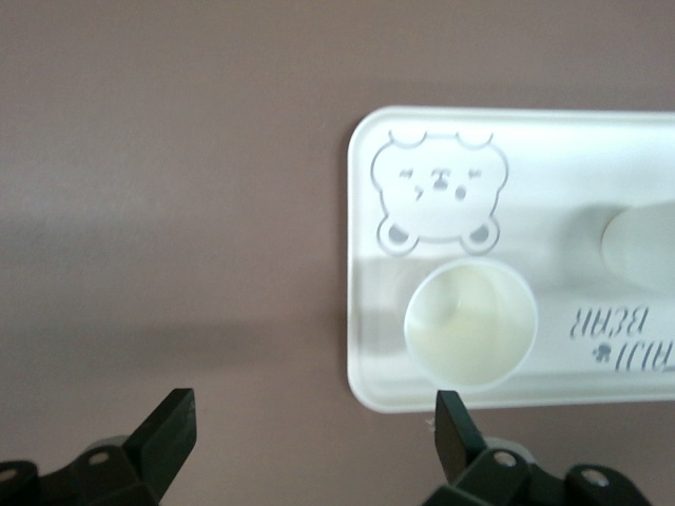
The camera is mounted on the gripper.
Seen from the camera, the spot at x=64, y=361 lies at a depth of 293 millimetres.
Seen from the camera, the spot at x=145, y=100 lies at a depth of 279 millimetres.
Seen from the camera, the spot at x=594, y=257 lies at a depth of 317 millimetres.
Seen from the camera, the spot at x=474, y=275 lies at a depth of 309 millimetres.
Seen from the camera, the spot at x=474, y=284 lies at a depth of 310 millimetres.
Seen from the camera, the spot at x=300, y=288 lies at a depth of 301 millimetres.
